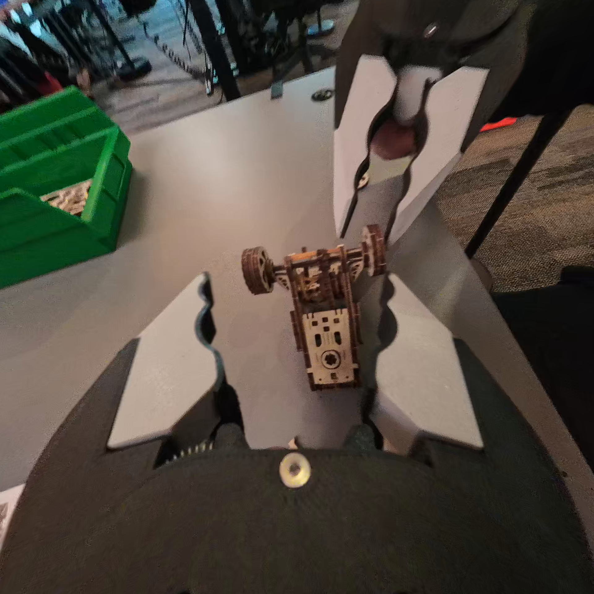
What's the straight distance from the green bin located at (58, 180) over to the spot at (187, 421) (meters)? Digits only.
0.532

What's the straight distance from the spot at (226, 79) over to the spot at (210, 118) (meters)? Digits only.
1.212

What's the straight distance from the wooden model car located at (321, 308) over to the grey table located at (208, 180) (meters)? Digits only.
0.271

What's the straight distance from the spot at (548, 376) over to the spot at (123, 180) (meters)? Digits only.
0.506

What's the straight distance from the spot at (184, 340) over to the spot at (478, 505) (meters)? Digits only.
0.084

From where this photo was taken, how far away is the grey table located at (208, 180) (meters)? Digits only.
0.338

